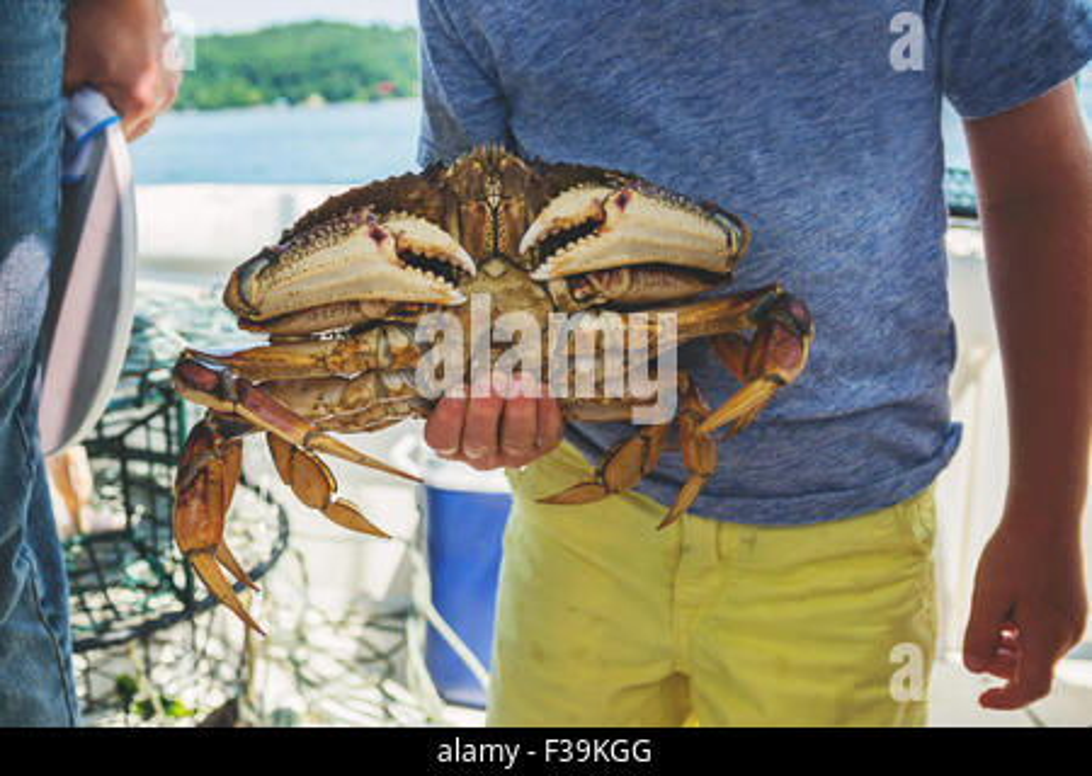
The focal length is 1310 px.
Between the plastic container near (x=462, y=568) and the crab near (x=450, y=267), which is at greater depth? The farther one is the plastic container.
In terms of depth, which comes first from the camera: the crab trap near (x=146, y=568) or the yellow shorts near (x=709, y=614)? It looks like the yellow shorts is nearer.
